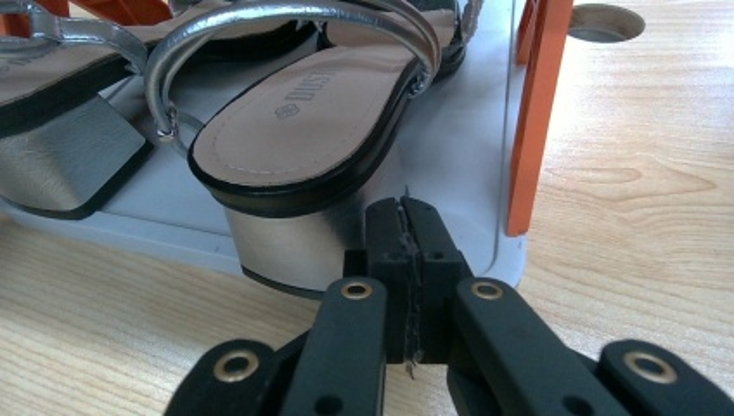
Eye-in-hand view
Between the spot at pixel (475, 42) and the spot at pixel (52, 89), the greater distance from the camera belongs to the spot at pixel (475, 42).
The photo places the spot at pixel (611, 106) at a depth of 183 mm.
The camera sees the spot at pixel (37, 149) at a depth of 139 mm.
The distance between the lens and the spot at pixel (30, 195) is 151 mm.
